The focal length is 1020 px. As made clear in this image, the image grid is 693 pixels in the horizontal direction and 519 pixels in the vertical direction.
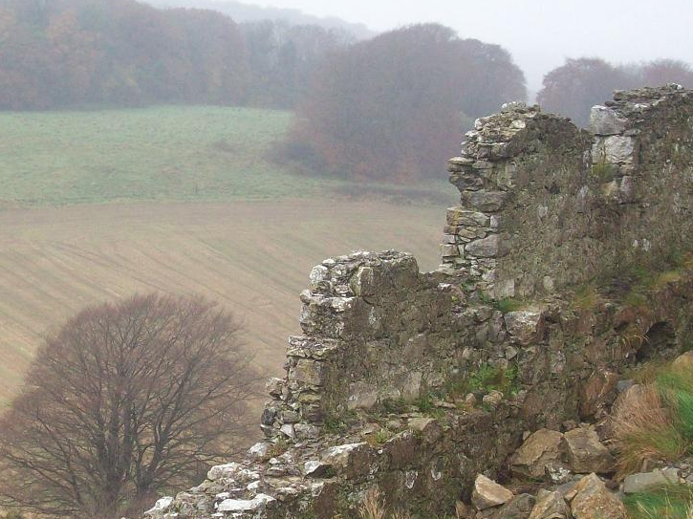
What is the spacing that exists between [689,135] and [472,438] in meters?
4.27

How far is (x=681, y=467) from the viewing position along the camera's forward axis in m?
6.41

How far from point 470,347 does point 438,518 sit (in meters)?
1.39

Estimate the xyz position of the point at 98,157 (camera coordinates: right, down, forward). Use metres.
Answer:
(-12.36, -5.11, 50.64)

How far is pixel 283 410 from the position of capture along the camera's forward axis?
6.46 meters

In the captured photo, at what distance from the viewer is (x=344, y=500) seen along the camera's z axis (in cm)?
607

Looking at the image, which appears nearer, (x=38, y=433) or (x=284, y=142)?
(x=38, y=433)

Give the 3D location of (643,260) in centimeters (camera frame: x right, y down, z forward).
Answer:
(272, 1, 948)

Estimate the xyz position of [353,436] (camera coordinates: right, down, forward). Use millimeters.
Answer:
(42, 1109, 6367)

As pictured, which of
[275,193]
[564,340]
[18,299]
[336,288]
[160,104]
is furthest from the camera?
[160,104]

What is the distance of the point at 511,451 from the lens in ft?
24.8

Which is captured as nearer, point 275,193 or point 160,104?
point 275,193

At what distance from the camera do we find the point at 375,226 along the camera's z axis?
1707 inches

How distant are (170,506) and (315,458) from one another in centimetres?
98

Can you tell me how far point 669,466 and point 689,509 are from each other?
1.33 metres

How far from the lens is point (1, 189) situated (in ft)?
144

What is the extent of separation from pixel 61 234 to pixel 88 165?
1081 centimetres

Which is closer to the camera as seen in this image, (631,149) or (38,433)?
(631,149)

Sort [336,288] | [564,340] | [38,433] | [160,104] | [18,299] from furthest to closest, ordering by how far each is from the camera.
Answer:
[160,104] → [18,299] → [38,433] → [564,340] → [336,288]

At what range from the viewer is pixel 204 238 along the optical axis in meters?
40.0

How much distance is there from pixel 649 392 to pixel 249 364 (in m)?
21.7

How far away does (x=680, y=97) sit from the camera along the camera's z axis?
31.4ft

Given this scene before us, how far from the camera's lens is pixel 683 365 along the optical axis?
828 cm
